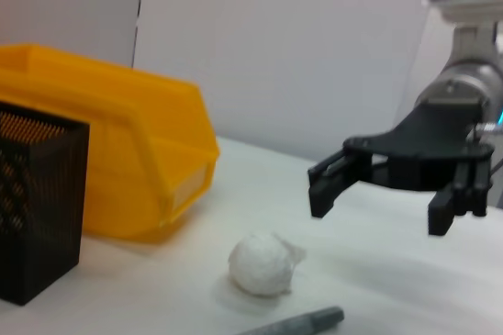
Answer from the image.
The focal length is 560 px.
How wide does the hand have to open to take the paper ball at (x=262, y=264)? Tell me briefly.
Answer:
Edge to edge, the paper ball at (x=262, y=264) spans 5 cm.
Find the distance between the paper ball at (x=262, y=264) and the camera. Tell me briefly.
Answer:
In camera coordinates, the paper ball at (x=262, y=264) has a depth of 41 cm.
